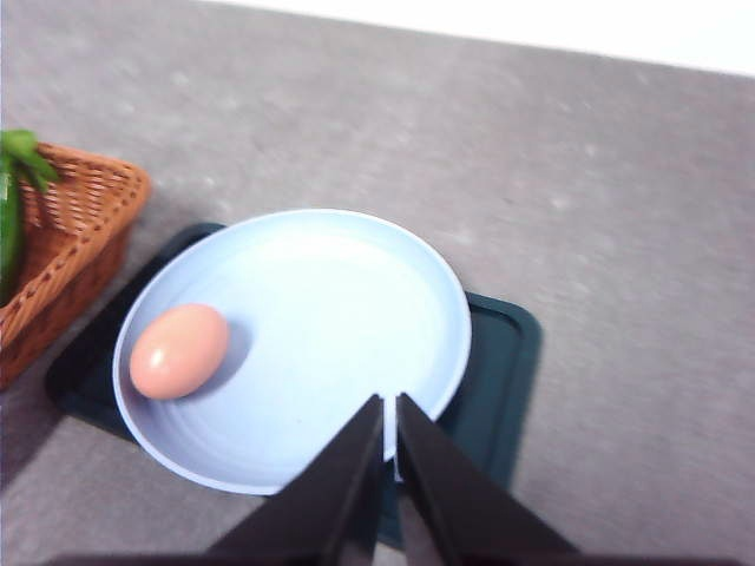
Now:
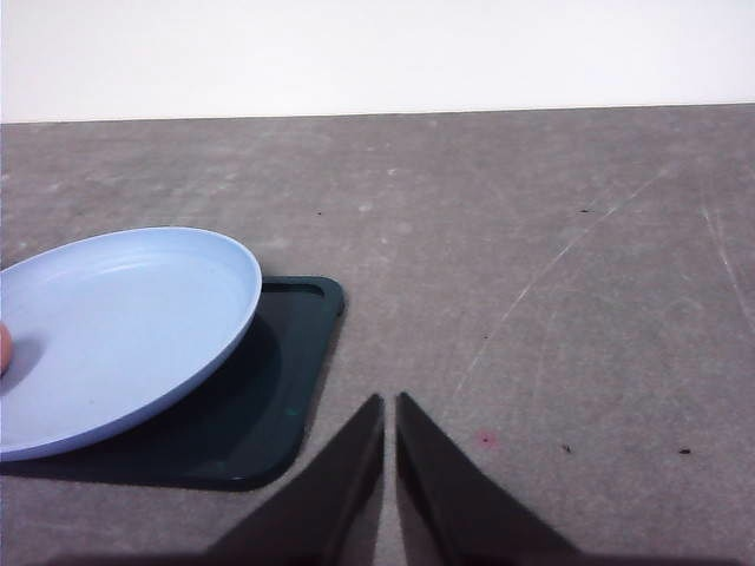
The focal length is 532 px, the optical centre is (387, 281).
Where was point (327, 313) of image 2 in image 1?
[526, 360]
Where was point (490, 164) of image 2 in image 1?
[712, 162]
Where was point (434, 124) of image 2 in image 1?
[644, 80]
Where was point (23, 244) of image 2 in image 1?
[210, 181]
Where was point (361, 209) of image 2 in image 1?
[556, 204]
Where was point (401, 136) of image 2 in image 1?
[604, 94]
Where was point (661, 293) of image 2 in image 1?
out of view
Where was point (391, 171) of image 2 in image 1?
[591, 150]
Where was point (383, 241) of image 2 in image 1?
[583, 260]
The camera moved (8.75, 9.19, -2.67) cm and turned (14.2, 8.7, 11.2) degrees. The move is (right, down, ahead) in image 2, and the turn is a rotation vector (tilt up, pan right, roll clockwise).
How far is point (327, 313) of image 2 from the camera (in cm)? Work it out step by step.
Same point in image 1: (526, 360)
Lens distortion: small
Without the rotation = (526, 360) rotated by (-14.2, -8.7, -11.2) degrees = (475, 475)
Parallax in y = 475 - 313 = 162 px
Pixels from centre = 475 - 281 = 194 px
Depth = (focal length * move down - pixels from centre * move ahead) / parallax = (532 * 9.19 - 194 * (-2.67)) / 162 = (4889.08 - (-517.98)) / 162 = 5407.06 / 162 = 33.4 cm
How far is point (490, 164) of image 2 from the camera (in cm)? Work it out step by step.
Same point in image 1: (712, 162)
Lens distortion: small
Without the rotation = (712, 162) rotated by (-14.2, -8.7, -11.2) degrees = (588, 252)
Parallax in x = 588 - 490 = 98 px
Pixels from centre = 588 - 387 = 201 px
Depth = (focal length * move right - pixels from centre * move ahead) / parallax = (532 * 8.75 - 201 * (-2.67)) / 98 = (4655 - (-536.67)) / 98 = 5191.67 / 98 = 53.0 cm
